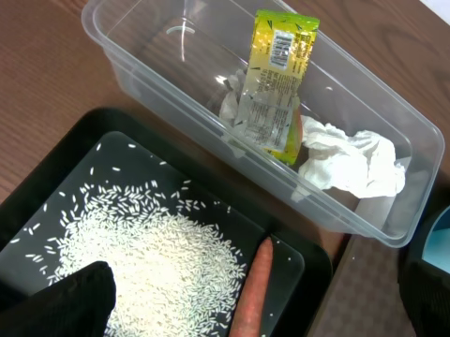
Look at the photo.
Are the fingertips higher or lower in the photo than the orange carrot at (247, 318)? In the photo, the fingertips appear higher than the orange carrot at (247, 318).
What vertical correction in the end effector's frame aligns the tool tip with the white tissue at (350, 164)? In gripper coordinates, the vertical correction needed to align with the white tissue at (350, 164) is 5.8cm down.
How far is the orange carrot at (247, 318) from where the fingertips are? 21.2cm, roughly.
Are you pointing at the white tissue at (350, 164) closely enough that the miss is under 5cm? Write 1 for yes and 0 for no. 0
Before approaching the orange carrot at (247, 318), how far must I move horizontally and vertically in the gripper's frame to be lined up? It's 0.6cm left and 17.5cm down in the gripper's frame.
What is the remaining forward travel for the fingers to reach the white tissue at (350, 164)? Roughly 20.7cm.
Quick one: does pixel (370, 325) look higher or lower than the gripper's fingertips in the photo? In the photo, pixel (370, 325) appears lower than the gripper's fingertips.
